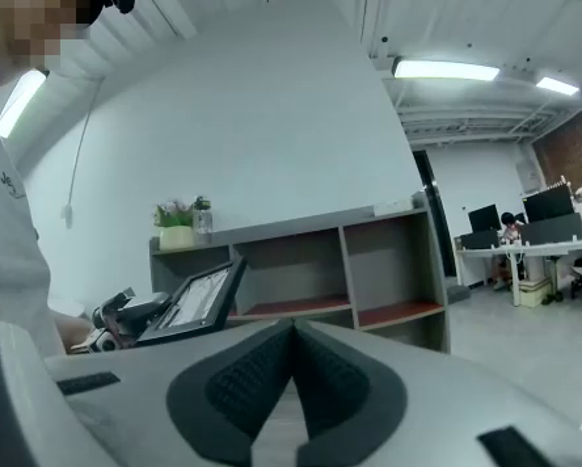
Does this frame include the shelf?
Yes.

